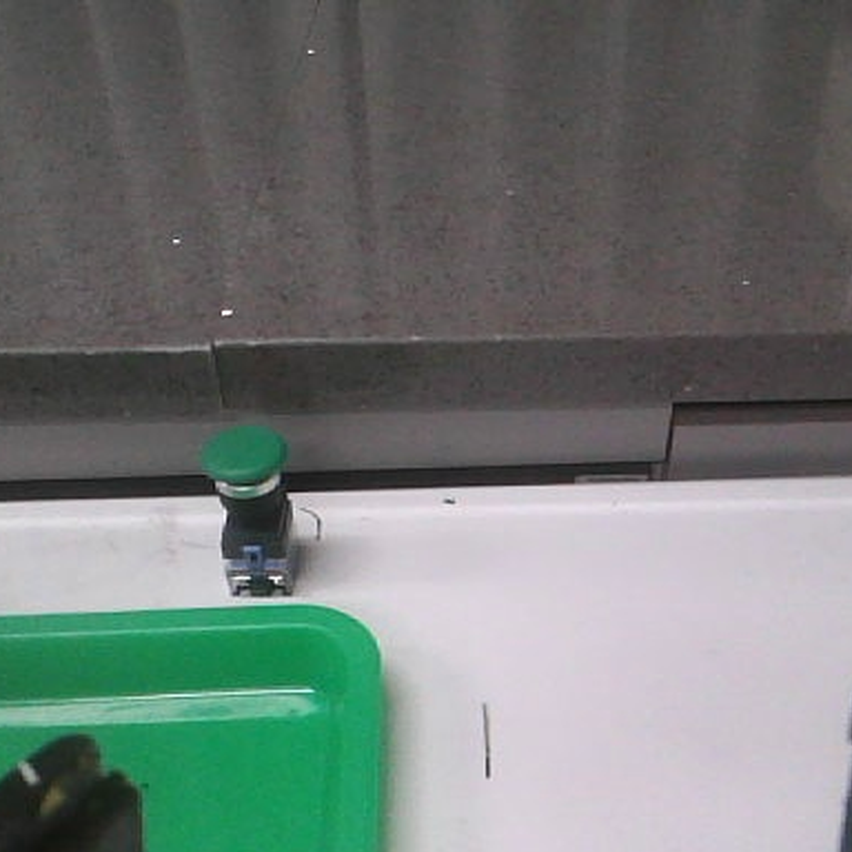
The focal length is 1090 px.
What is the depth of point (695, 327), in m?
0.520
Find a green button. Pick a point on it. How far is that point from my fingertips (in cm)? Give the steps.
Where the fingertips would meet: at (489, 806), depth ≈ 11.7 cm
Green button: at (249, 453), depth ≈ 48.2 cm
Ahead = object depth - fingertip depth = 48.2 - 11.7 = 36.5 cm
Right of the fingertips ≈ -9.6 cm
Down from the fingertips ≈ -5.5 cm
Total distance = sqrt(ahead^2 + right^2 + down^2) = sqrt(36.5^2 + (-9.6)^2 + (-5.5)^2) = 38.1 cm
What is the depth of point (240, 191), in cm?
64.4
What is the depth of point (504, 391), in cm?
53.4
